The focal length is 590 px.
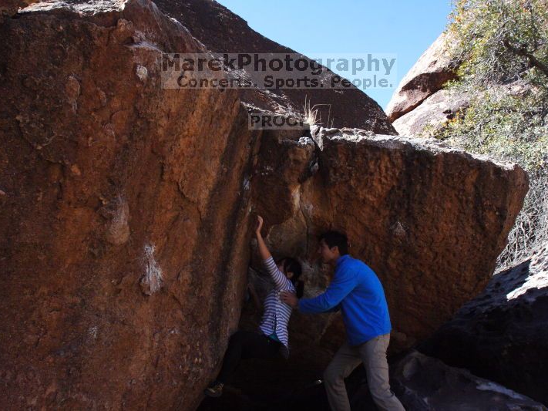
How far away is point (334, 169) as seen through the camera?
4.04m

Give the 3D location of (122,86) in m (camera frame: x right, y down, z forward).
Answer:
(-0.70, -0.54, 2.70)

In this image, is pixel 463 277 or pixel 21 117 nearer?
pixel 21 117

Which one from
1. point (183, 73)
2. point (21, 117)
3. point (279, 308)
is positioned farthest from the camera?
point (279, 308)

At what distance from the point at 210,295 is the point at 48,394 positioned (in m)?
1.23

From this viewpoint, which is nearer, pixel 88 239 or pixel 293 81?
pixel 88 239

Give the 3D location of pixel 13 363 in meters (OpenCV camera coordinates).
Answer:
(-1.11, 0.67, 2.52)

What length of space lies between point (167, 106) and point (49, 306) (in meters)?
1.10

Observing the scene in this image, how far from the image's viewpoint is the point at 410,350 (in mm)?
4717

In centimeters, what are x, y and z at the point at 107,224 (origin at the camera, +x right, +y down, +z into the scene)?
(-79, 9, 281)

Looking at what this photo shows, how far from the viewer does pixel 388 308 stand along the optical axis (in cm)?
457

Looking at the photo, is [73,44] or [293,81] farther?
[293,81]

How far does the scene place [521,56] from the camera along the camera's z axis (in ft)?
30.3

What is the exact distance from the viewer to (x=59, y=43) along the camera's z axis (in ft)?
8.21

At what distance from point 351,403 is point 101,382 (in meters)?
2.13

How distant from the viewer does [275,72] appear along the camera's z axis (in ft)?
24.6

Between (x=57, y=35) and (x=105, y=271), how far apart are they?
1.12 meters

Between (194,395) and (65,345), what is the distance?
3.51ft

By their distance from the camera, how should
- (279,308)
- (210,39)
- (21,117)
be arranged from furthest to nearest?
1. (210,39)
2. (279,308)
3. (21,117)

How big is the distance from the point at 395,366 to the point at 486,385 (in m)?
0.68

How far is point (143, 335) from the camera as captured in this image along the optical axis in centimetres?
310

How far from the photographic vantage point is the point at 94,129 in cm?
264

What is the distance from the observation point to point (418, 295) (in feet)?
14.7
